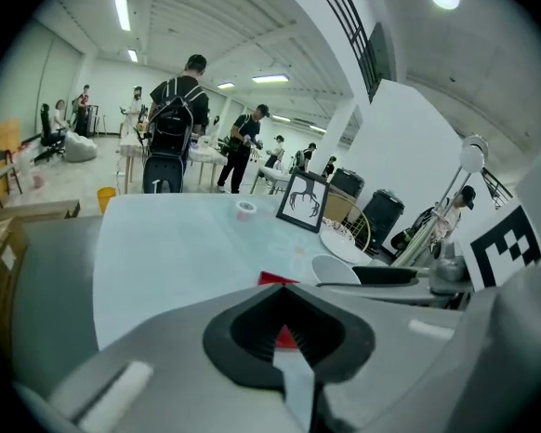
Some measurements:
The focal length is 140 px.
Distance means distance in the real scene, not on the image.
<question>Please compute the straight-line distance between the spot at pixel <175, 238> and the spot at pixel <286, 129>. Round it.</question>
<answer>roughly 5.7 m</answer>
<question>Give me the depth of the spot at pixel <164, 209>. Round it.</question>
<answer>roughly 0.3 m</answer>
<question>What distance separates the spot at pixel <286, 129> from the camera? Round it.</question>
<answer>roughly 4.8 m</answer>
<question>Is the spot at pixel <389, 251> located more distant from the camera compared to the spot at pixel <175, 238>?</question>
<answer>yes</answer>
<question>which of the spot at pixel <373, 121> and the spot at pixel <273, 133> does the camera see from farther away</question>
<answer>the spot at pixel <273, 133></answer>
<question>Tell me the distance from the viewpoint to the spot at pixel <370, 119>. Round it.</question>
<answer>roughly 2.1 m</answer>
